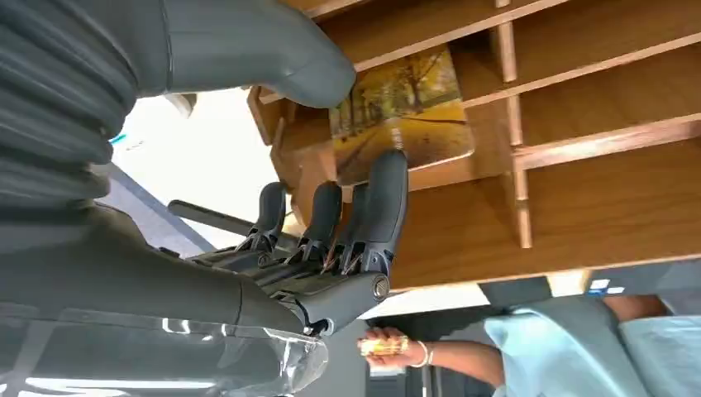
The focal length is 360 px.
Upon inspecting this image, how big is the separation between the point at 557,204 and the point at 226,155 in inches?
9.95

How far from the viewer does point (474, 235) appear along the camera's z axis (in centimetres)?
20.0

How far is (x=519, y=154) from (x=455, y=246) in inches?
2.61

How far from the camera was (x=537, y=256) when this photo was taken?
0.177 m

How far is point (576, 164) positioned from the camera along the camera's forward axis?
20.2 centimetres

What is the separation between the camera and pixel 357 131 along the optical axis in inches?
6.08

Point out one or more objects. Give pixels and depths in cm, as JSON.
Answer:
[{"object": "card", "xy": [402, 112], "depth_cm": 14.9}]

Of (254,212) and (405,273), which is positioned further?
(254,212)

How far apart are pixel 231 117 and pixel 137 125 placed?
2.53 inches

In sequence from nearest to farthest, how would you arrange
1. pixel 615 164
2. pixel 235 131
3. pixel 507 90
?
pixel 507 90, pixel 615 164, pixel 235 131

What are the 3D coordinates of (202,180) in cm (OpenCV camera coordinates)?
(-14.0, -1.9, 33.6)

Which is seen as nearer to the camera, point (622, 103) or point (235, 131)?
point (622, 103)

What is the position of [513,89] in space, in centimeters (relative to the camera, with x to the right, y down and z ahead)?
(6.4, -4.4, 14.0)

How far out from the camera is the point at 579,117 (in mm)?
153

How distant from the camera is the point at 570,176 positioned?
198 millimetres

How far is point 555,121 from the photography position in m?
0.156

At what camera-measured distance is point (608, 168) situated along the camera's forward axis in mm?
192

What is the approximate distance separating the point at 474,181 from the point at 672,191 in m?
0.095
